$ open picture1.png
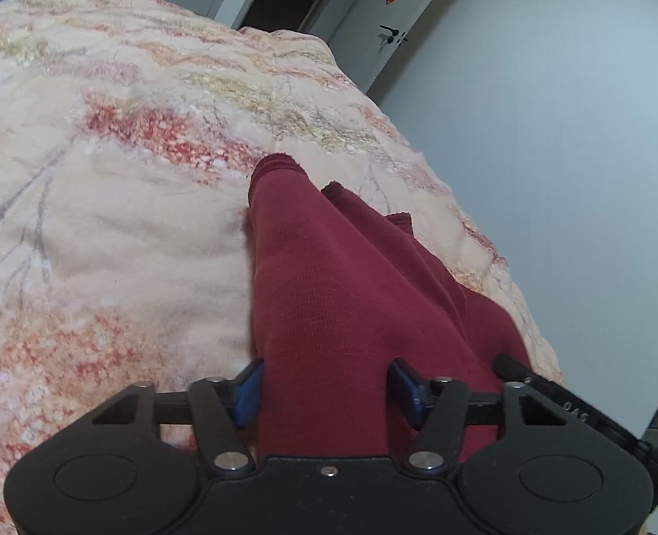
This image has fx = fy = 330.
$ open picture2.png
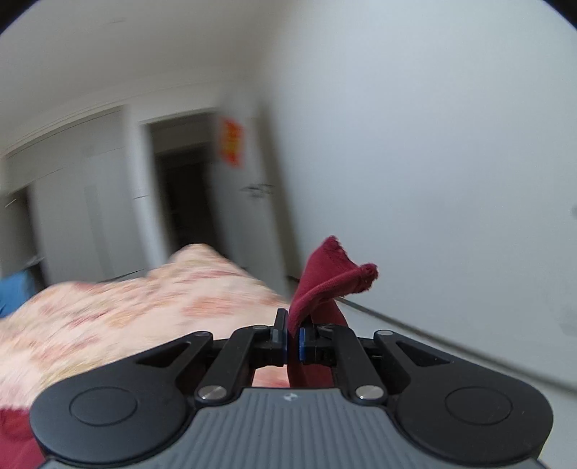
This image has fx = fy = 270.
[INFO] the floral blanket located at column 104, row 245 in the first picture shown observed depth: 16.3 centimeters
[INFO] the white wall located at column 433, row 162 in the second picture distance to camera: 99.3 centimeters
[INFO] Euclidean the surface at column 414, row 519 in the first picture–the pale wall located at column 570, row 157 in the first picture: 157.4 centimeters
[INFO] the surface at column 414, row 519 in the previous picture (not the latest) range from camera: 4.2 centimeters
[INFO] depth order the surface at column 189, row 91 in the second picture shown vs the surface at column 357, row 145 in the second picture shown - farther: the surface at column 189, row 91 in the second picture shown
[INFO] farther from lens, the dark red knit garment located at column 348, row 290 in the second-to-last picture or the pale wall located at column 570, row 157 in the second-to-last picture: the pale wall
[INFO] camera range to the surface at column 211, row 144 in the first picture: 30.6 centimeters
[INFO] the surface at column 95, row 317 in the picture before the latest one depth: 13.4 centimeters
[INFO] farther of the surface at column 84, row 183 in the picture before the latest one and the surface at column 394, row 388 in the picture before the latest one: the surface at column 84, row 183 in the picture before the latest one
